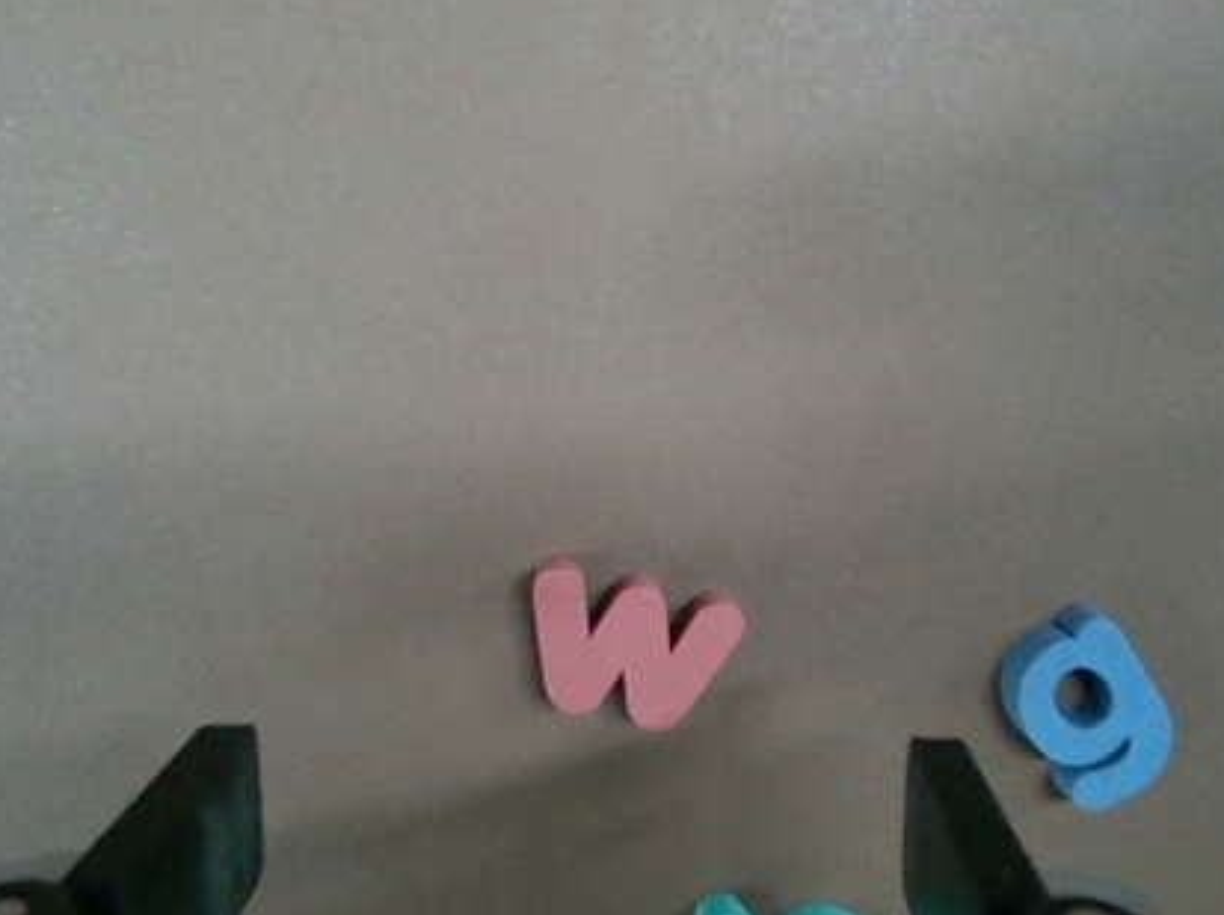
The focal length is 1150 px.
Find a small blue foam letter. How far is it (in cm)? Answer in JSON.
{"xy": [1109, 735], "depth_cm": 20.3}
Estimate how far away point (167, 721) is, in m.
0.195
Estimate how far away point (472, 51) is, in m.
0.186
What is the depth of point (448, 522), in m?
0.195
